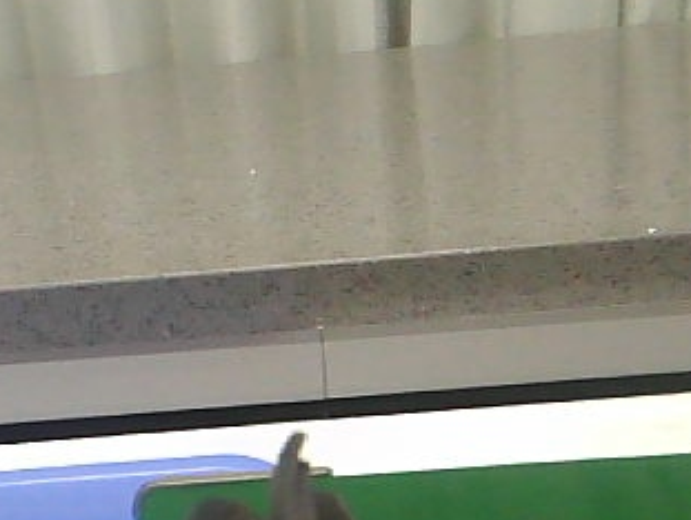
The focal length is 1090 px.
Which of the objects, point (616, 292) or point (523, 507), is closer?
point (523, 507)

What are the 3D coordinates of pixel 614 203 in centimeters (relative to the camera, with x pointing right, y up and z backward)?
(15.6, 3.2, -65.4)

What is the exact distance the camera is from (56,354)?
594 mm

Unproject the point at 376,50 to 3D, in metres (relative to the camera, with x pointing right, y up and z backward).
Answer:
(0.032, 0.219, -1.159)

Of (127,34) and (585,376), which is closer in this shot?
(585,376)

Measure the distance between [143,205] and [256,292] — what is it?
153 mm

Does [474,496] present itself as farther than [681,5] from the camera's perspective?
No

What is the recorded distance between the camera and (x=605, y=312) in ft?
1.976

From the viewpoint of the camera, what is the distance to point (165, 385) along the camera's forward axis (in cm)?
60.8

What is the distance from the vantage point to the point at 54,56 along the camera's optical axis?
1.144 m

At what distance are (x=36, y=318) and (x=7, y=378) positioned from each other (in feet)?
0.144

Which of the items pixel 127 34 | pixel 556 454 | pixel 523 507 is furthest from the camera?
pixel 127 34

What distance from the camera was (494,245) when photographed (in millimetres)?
592

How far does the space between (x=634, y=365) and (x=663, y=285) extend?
0.050 meters

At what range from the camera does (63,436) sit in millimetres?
618

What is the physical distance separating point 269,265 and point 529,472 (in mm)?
209

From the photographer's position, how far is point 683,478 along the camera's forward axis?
1.373 ft

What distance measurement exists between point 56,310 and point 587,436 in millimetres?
292

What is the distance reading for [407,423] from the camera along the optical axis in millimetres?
603

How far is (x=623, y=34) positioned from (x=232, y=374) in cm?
69.5

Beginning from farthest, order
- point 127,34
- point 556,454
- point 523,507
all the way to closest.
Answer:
1. point 127,34
2. point 556,454
3. point 523,507

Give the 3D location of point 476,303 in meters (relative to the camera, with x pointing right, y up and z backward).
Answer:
(0.071, -0.024, -0.598)

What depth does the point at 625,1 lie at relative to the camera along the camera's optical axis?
117.0cm
